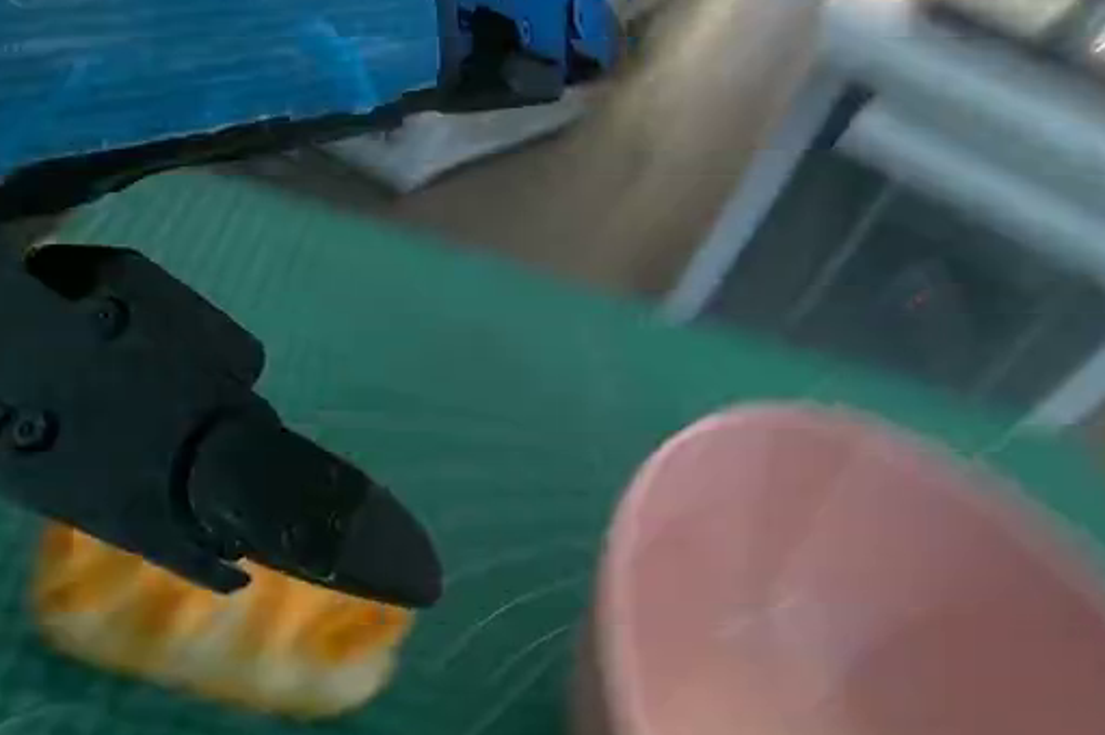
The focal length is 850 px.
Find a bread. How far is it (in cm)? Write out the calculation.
Pixel: (197, 636)
Edge pixels: (34, 578), (390, 675)
Span in the image = sqrt((390 - 34)^2 + (675 - 578)^2) = 369 px
Actual span: about 10.9 cm
Depth = focal length * actual span / span in the image = 850 * 10.9 / 369 = 25.1 cm
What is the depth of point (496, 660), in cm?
29.3
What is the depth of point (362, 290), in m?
0.41
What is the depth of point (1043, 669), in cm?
27.2
